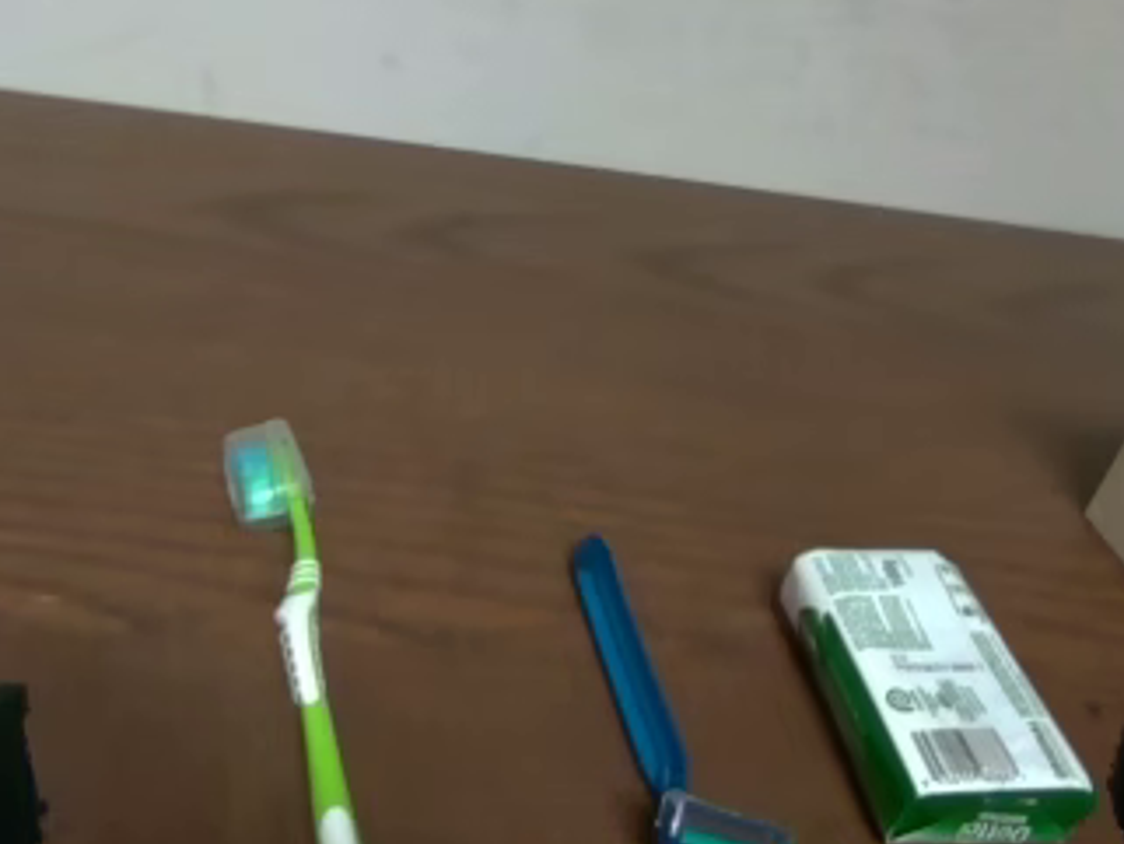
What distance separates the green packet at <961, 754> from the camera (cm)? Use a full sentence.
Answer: In camera coordinates, the green packet at <961, 754> has a depth of 28.9 cm.
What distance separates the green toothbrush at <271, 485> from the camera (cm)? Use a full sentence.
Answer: In camera coordinates, the green toothbrush at <271, 485> has a depth of 34.5 cm.
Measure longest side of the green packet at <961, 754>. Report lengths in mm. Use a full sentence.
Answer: Measured end to end, the green packet at <961, 754> is approximately 87 mm.
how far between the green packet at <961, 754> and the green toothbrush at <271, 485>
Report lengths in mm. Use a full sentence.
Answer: The green packet at <961, 754> and the green toothbrush at <271, 485> sit about 207 mm from each other.
